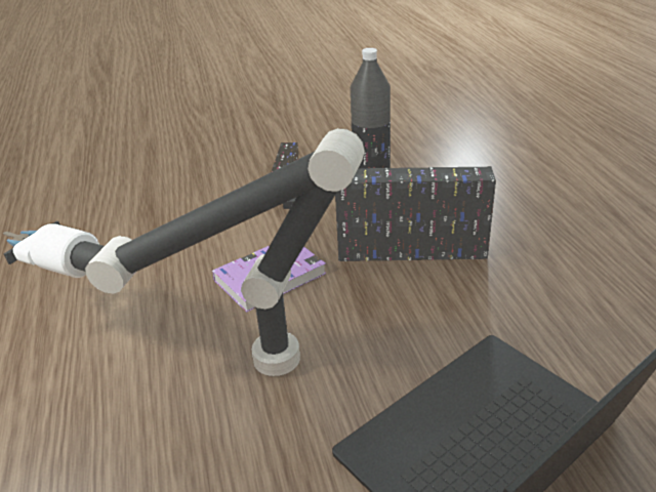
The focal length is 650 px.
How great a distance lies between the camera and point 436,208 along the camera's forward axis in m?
1.205

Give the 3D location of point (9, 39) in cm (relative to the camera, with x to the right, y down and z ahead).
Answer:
(-121.5, -79.1, 258.5)

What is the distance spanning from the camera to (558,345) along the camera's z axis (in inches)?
41.66

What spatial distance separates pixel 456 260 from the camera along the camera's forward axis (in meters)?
1.266

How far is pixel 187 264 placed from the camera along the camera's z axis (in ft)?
4.273

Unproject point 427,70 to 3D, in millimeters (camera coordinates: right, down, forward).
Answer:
(329, -578, 2137)

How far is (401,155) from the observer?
164.5 centimetres

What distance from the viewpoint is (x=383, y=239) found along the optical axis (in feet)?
4.099

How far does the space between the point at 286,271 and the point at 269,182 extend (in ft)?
0.501

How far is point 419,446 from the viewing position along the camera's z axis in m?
0.898

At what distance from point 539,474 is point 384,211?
2.094 ft

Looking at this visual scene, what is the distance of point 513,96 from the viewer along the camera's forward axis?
1.924 meters

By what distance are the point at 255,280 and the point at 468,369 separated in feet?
1.182

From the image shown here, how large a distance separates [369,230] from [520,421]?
18.40 inches

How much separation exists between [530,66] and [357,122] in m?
0.985

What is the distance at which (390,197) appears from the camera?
1.196 metres

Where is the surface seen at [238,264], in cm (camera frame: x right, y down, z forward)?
(-16.9, 3.6, 125.2)

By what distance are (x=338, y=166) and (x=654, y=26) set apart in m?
2.183
